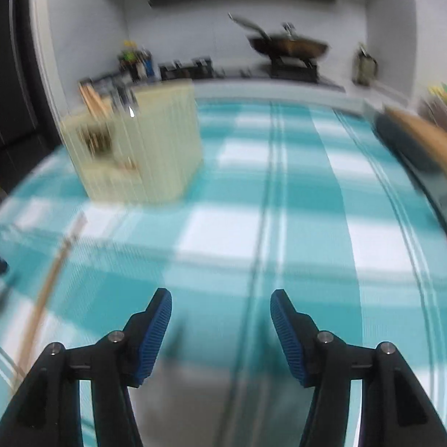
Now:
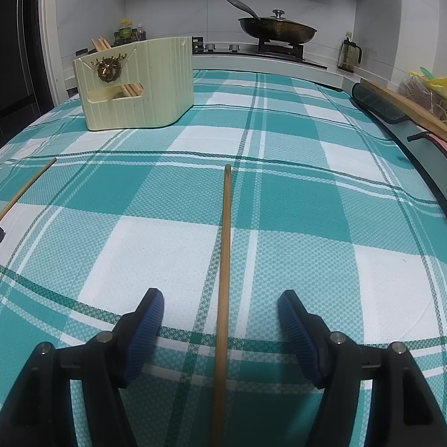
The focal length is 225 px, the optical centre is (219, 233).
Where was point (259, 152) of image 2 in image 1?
[279, 252]
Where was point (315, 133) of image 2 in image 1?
[342, 208]
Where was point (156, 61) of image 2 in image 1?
[150, 134]
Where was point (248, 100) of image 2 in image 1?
[264, 153]
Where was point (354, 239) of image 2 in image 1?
hidden
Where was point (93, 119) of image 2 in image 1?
[91, 189]
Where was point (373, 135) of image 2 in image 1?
[401, 188]
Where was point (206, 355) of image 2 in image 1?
out of view
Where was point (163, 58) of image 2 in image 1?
[159, 130]
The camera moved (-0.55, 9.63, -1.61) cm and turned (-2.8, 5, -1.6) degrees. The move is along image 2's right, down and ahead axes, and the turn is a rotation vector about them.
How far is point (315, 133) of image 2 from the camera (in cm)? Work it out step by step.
Match in image 1: (342, 208)
Lens distortion: too large to triangulate
Estimated depth ≈ 26.8 cm
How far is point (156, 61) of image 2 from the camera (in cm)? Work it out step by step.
Match in image 1: (150, 134)
Lens distortion: too large to triangulate
Estimated depth ≈ 19.9 cm
